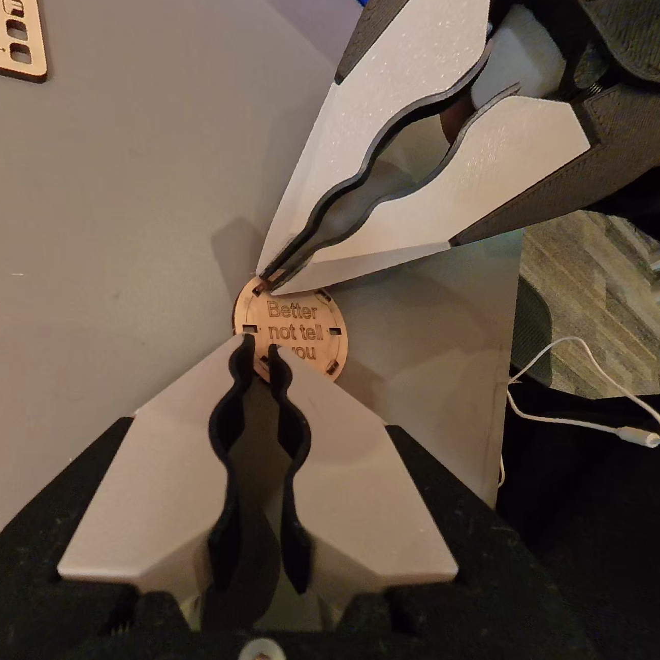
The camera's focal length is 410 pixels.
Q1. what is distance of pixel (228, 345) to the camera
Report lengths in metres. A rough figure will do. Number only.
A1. 0.13

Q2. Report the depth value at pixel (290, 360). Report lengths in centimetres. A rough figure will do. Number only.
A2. 12

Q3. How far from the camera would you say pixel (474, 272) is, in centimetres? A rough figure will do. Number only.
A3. 27

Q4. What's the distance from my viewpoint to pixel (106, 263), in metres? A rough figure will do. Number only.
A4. 0.13

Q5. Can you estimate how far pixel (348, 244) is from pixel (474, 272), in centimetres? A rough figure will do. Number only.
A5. 14

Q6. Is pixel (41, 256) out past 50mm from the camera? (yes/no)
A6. Yes.

